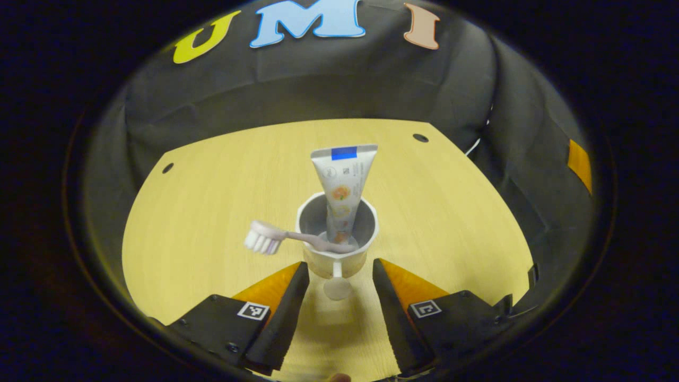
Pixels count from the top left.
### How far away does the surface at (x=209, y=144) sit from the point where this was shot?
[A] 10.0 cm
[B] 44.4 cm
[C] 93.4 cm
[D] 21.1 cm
B

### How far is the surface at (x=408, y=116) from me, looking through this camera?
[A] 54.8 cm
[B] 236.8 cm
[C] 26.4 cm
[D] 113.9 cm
A

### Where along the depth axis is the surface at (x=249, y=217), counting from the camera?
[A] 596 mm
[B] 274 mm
B

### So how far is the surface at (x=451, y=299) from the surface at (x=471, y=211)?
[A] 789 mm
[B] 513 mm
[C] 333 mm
C

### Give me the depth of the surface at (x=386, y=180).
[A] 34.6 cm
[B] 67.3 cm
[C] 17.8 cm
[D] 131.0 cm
A

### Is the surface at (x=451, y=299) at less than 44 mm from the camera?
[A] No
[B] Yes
A

